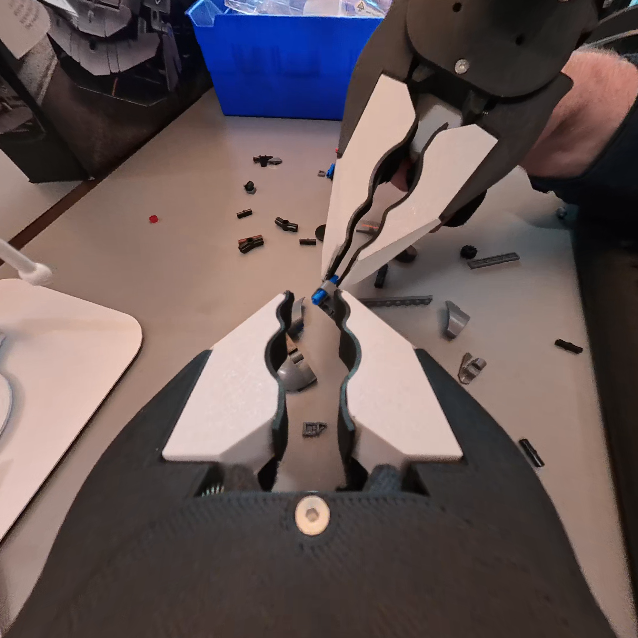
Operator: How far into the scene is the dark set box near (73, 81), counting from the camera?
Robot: I'd say 27.7 centimetres.
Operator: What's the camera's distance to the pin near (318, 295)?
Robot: Depth: 15.2 centimetres.
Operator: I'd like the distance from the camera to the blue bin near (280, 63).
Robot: That's 34.0 centimetres.
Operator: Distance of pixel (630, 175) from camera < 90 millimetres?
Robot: no
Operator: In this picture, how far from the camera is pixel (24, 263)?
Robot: 11.8 centimetres from the camera.
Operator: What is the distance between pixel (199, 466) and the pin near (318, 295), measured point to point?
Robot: 10.6 centimetres
